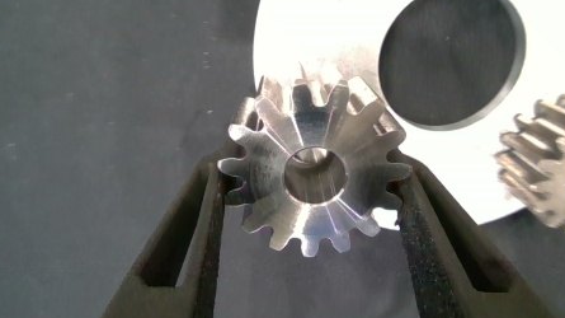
Where in the image do you see a round white plate, and how far from the camera (in centimeters)?
x=311, y=13, 15 centimetres
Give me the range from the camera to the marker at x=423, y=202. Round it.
I don't see any marker in this image.
How far is the point at x=74, y=295 from me, looking through this camera? Round it.
About 20 centimetres from the camera.
